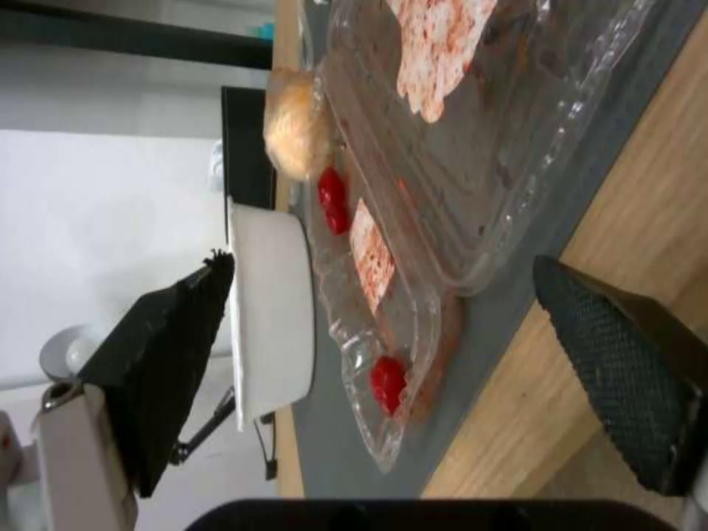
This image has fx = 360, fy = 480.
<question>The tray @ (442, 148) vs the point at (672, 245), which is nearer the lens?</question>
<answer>point at (672, 245)</answer>
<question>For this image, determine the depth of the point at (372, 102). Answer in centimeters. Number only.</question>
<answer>24.8</answer>
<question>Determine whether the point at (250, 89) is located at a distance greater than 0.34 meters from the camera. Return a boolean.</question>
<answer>True</answer>
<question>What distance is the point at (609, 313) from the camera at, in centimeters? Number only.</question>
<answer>8.7</answer>
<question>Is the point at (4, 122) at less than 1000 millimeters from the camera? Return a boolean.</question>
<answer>True</answer>
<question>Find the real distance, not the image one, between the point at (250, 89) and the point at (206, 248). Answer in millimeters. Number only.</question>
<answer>314</answer>
